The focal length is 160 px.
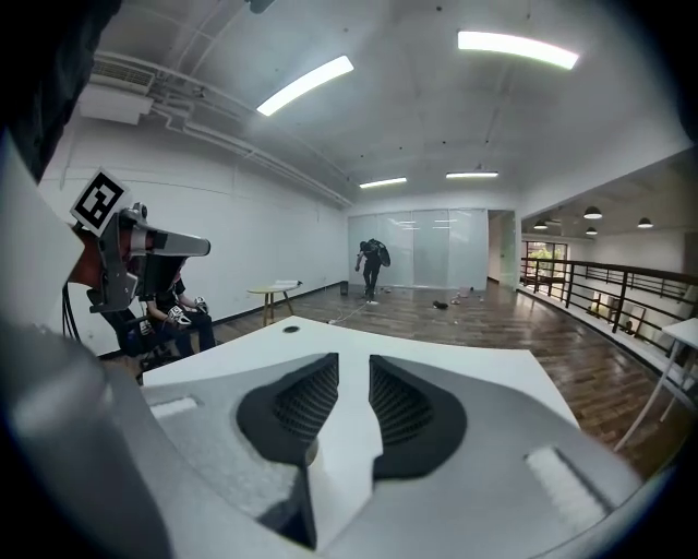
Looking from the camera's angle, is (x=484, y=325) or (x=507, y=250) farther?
(x=507, y=250)

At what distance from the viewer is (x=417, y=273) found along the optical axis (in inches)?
166.68

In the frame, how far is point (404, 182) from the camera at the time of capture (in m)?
4.019

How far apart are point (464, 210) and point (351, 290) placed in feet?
11.490

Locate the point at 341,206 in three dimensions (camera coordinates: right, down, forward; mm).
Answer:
(-401, -2181, 4702)

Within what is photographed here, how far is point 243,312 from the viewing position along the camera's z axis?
2.380 m

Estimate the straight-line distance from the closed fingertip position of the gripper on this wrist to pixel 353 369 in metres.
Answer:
0.299

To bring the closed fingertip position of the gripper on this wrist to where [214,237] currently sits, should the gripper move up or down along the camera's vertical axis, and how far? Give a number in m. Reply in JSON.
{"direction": "up", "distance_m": 0.648}

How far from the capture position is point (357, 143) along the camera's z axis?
290.3cm

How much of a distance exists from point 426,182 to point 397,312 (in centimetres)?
349.3

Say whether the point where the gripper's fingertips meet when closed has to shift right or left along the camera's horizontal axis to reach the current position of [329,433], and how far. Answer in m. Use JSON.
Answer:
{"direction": "left", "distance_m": 0.033}

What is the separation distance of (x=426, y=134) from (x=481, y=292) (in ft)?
11.948

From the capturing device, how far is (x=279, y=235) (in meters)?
2.932

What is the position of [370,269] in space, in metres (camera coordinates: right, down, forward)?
(0.310, -0.223, 3.419)

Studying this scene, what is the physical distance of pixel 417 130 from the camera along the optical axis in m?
2.408

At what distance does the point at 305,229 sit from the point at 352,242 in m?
1.685

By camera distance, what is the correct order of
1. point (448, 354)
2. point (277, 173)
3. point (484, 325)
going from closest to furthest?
point (448, 354)
point (484, 325)
point (277, 173)

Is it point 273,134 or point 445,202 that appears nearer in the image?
point 273,134

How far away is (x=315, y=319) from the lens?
2430 mm

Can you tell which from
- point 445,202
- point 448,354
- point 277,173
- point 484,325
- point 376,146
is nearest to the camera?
point 448,354

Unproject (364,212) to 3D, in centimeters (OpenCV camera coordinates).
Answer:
(27.4, -195.5, 459.1)

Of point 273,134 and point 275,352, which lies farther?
point 273,134

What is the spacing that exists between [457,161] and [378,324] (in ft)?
13.391

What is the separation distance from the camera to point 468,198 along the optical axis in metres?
3.426

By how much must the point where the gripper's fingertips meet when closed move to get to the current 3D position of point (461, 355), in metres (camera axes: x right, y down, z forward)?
(0.288, 0.146, 0.266)

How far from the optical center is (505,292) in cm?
323.8

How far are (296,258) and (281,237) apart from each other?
545 millimetres
